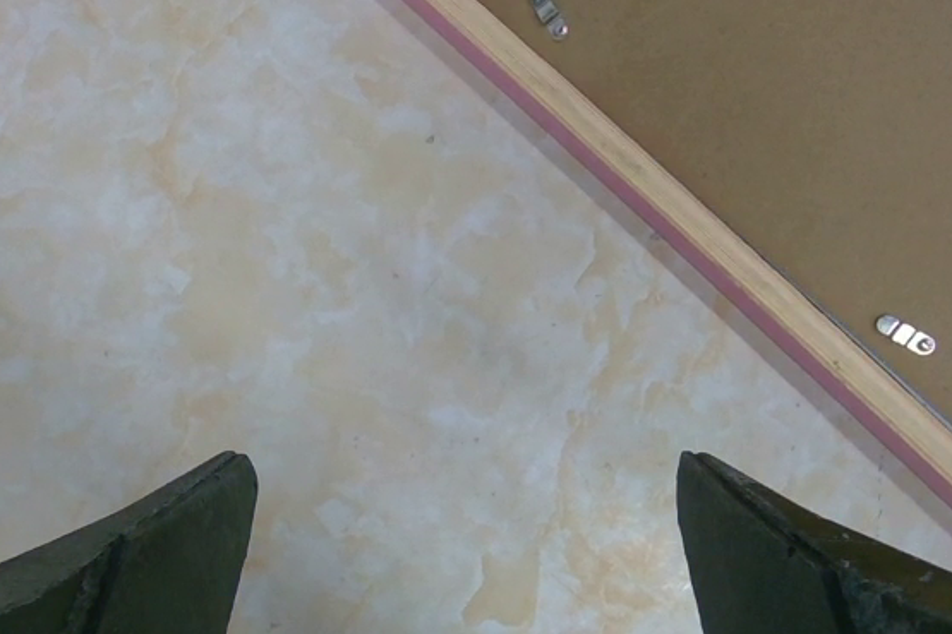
**Is the brown board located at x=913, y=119 at a distance of less than 0.2 metres from the tips of the gripper fingers?**
no

**How far must the jaws travel forward to reach the level of the small metal clip located at x=892, y=326 (m)? Reply in plain English.**
About 0.134 metres, forward only.

**Looking at the image, does the small metal clip located at x=892, y=326 sit to the right of the end effector?**
yes

